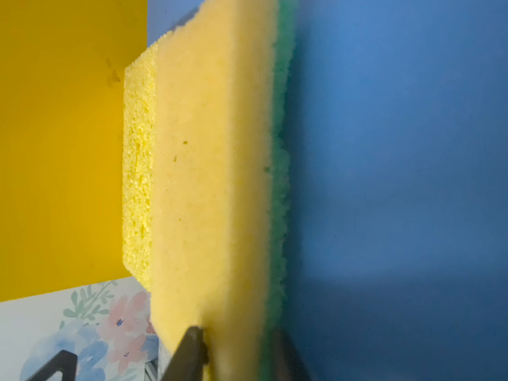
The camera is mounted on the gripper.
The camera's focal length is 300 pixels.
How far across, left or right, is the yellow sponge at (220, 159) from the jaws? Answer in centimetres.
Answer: Left by 0.3cm.
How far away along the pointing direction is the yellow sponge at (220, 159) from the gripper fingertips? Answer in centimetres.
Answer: 2.0cm.
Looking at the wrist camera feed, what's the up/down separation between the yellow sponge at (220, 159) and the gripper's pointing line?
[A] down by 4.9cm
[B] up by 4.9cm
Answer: B
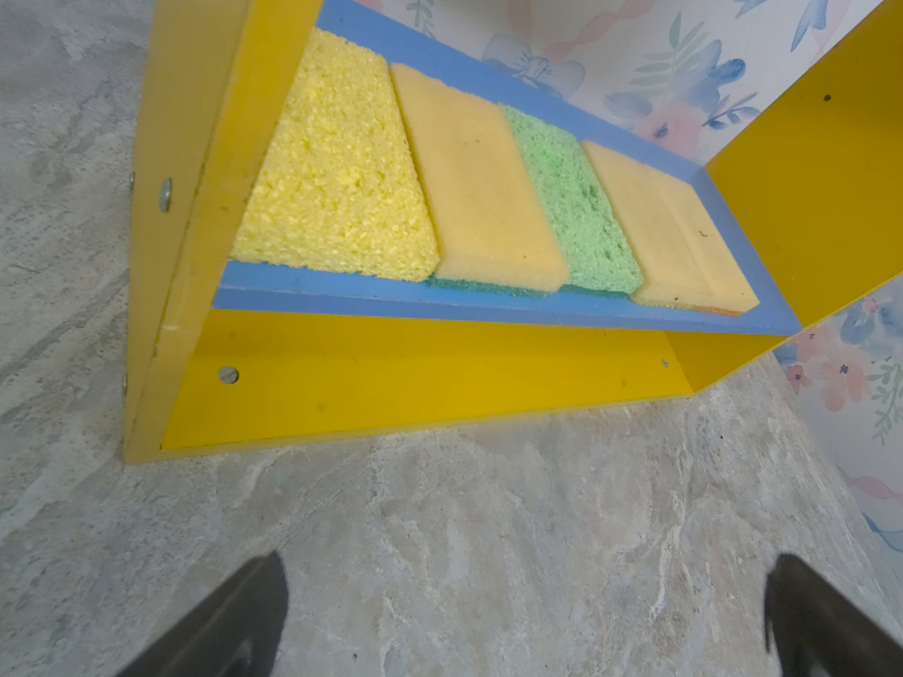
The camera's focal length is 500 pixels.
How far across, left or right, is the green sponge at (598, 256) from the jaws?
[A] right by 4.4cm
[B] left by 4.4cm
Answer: A
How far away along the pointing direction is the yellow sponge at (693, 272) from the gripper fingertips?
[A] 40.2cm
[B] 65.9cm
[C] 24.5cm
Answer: C
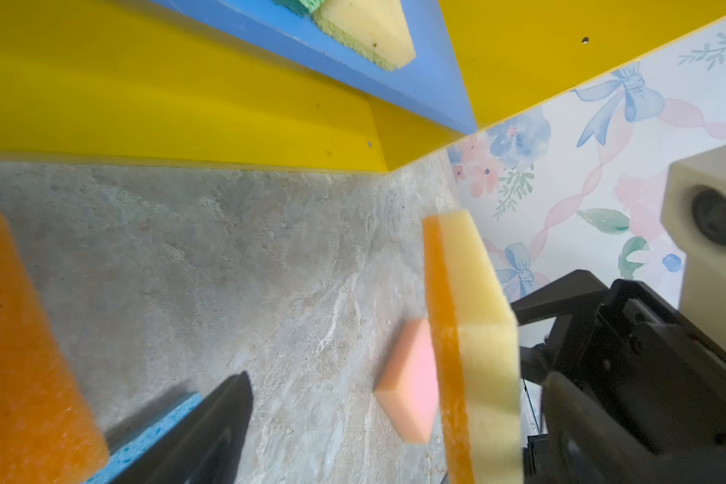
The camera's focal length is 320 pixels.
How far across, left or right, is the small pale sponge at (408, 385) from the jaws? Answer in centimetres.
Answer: Right by 1.5cm.
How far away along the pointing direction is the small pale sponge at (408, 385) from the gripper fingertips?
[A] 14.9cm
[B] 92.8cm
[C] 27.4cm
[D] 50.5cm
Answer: A
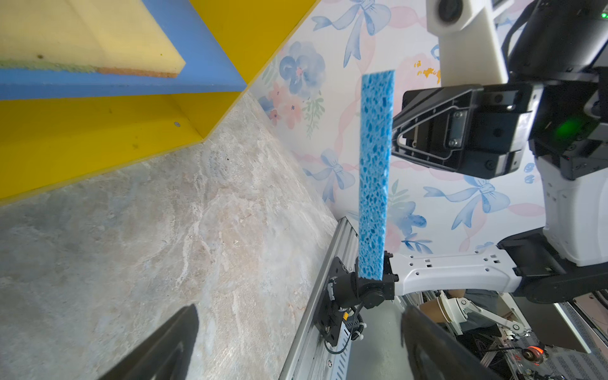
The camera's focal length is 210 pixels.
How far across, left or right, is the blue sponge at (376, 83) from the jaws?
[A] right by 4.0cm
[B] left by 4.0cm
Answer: A
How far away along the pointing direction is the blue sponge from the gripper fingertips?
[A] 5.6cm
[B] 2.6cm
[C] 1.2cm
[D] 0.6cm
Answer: A
